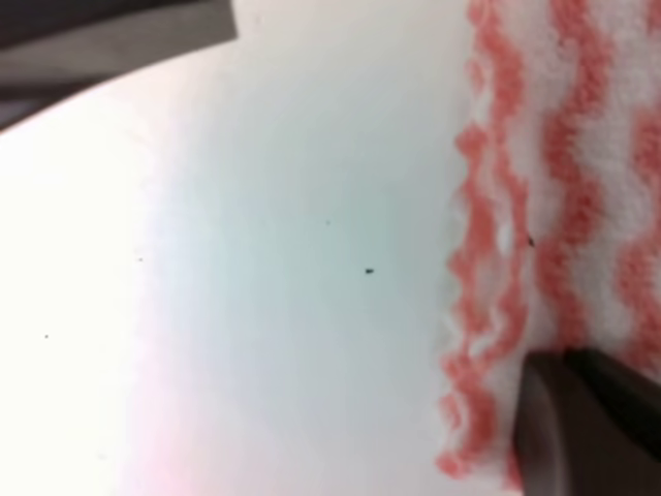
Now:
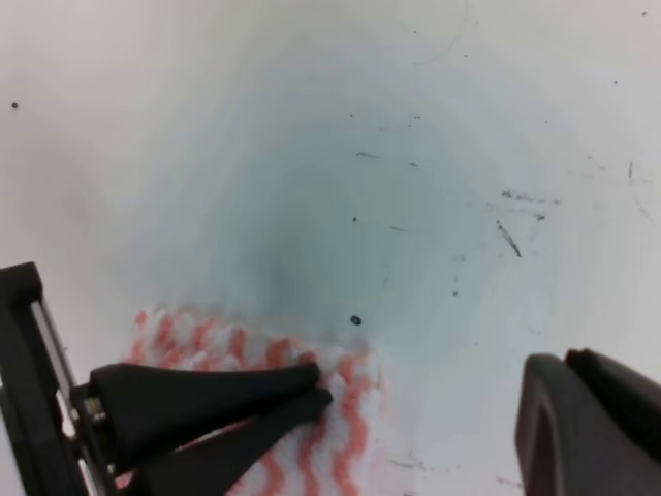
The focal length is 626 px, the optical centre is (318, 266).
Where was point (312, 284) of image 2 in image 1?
out of view
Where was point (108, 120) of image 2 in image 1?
out of view
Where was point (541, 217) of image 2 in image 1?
out of view
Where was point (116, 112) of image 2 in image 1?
out of view
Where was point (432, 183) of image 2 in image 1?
out of view
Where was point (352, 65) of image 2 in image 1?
out of view
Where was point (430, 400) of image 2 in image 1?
out of view
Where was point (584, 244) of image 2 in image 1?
out of view
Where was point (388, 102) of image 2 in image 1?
out of view
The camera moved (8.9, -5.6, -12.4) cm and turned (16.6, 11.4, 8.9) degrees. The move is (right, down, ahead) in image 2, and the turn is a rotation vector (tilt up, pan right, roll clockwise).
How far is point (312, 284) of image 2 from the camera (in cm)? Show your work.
In image 1: out of view, so can't triangulate
Depth: about 23.1 cm
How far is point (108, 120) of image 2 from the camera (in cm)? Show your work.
In image 1: out of view, so can't triangulate
Depth: about 25.4 cm
